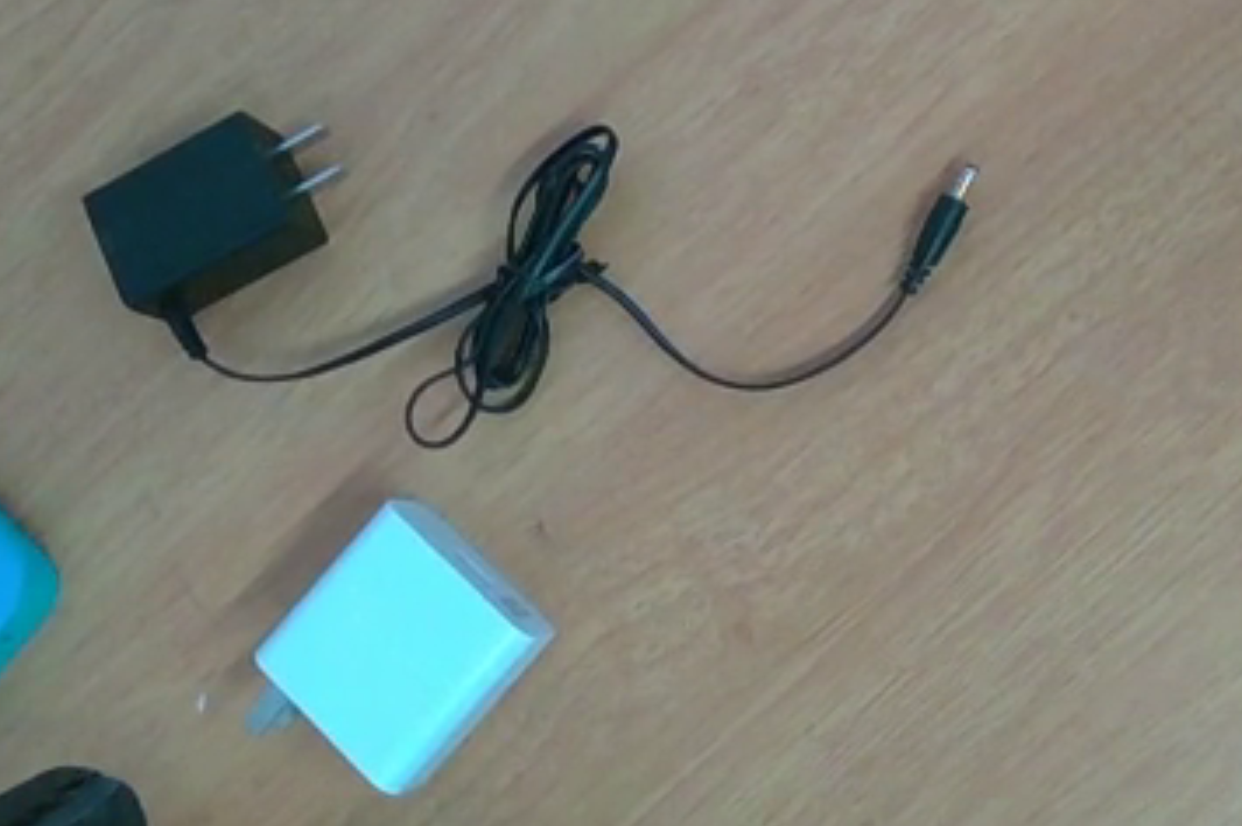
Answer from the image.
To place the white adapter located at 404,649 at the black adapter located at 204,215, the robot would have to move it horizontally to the left in the image.
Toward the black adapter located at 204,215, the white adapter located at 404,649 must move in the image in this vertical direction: up.
